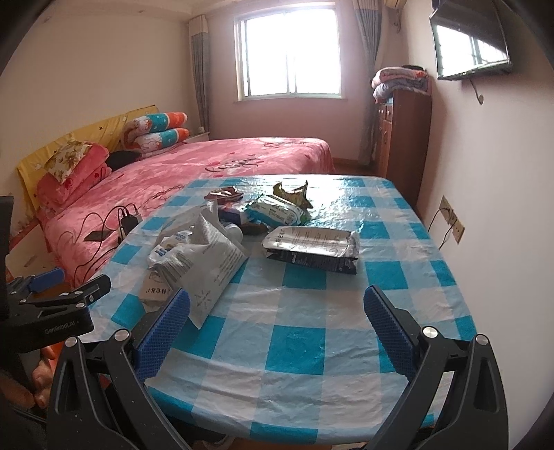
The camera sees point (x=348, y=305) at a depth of 23.1 cm.
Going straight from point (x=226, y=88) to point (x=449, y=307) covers 323.4 cm.
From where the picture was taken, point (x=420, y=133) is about 117.3 cm away.
